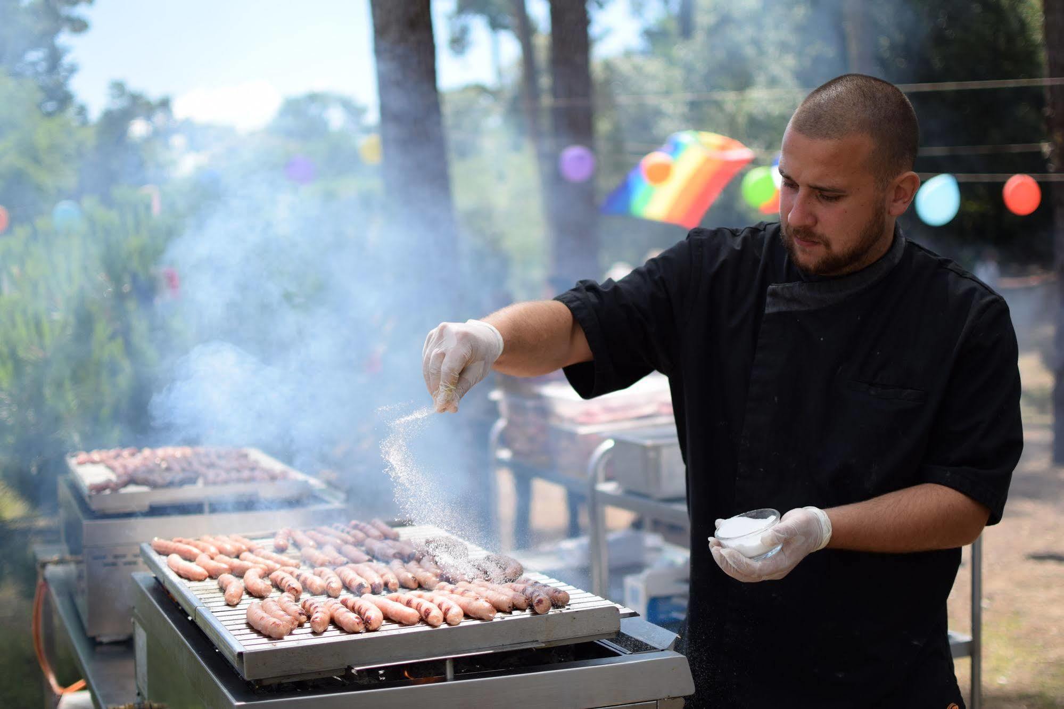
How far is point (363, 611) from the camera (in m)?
1.81
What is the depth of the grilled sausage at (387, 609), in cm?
179.9
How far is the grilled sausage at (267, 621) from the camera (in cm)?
173.8
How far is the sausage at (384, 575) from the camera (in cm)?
207.8
